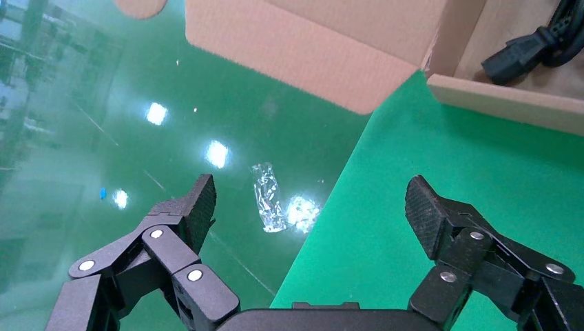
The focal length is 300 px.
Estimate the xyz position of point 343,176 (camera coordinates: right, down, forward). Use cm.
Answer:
(4.9, 0.7, 28.5)

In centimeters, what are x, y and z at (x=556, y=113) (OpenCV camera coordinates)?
(14.9, -3.2, 16.8)

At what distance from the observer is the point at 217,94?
1.381 feet

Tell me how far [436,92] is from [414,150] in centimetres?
5.6

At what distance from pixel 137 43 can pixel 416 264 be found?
24.30 inches

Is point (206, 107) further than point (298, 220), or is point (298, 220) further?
point (206, 107)

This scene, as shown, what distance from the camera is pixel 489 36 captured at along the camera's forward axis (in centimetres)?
21.6

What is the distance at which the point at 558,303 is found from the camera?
78mm

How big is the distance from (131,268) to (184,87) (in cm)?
42.4

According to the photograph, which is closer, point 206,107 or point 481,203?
point 481,203

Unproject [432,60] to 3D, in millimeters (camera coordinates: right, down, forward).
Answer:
(91, -71, 195)

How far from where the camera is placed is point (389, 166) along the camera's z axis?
0.855ft

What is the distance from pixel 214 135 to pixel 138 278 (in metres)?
0.332

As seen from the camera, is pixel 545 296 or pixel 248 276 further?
pixel 248 276

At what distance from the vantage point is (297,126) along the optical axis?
330 millimetres

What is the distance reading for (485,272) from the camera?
0.101m

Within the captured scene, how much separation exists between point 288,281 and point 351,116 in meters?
0.178

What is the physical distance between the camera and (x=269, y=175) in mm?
345

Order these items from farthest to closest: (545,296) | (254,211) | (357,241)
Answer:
(254,211) > (357,241) > (545,296)

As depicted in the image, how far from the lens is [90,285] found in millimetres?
82

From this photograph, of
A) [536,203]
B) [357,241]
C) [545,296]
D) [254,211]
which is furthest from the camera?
[254,211]

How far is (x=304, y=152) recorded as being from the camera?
320 mm

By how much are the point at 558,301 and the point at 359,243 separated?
7.59 inches
